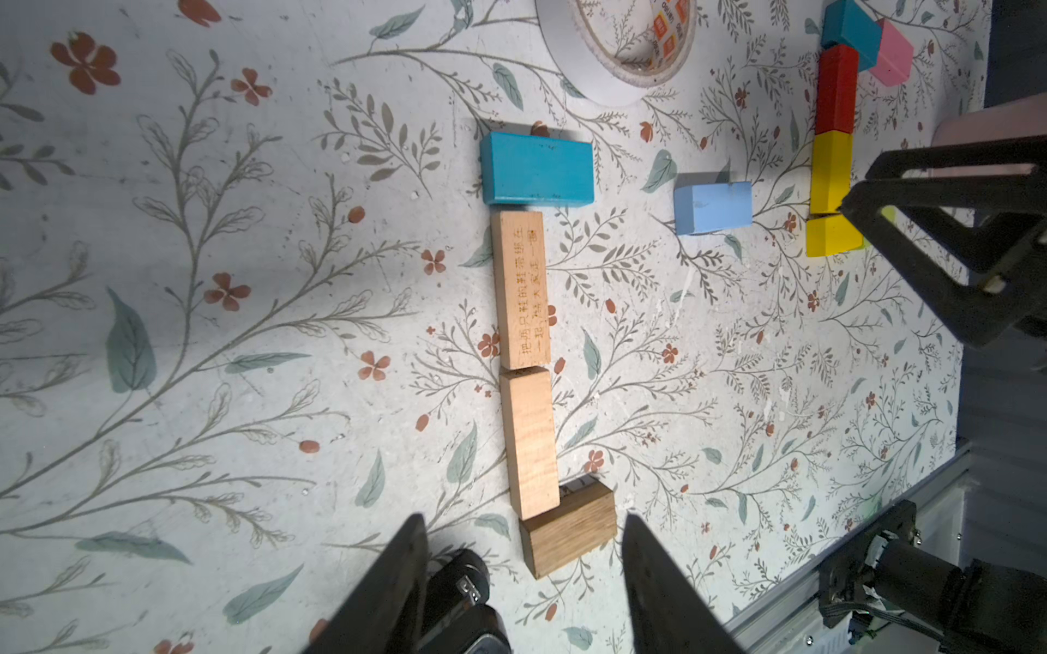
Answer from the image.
how wide is the darker wooden block, more than 44 mm?
(A) Yes (B) No
B
Depth of the darker wooden block from the viewer?
(A) 122 mm (B) 210 mm
B
The darker wooden block, length end to end?
(A) 24 mm (B) 98 mm (C) 39 mm (D) 61 mm
D
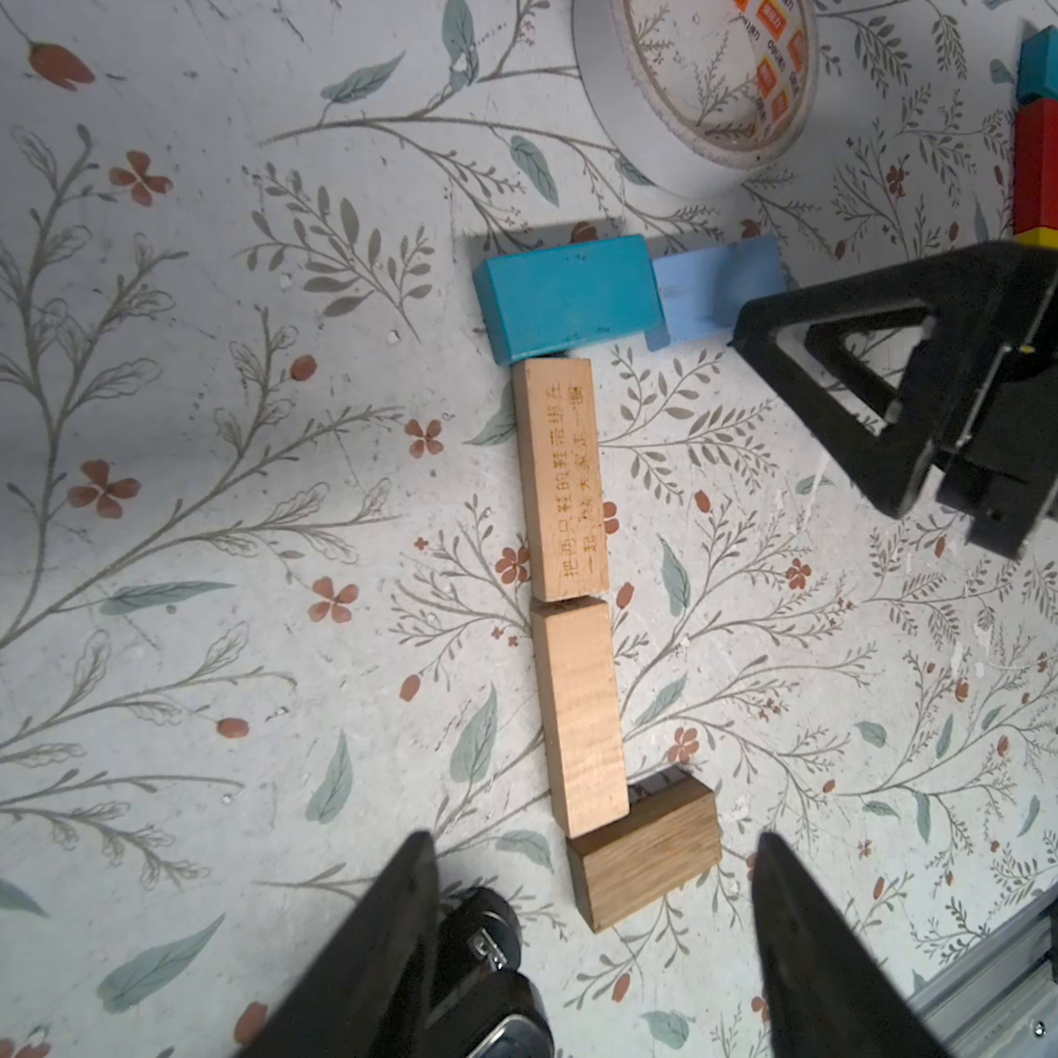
Depth of the light blue block seen at column 713, row 289 from the viewer?
(A) 142 mm (B) 215 mm (C) 325 mm (D) 94 mm
B
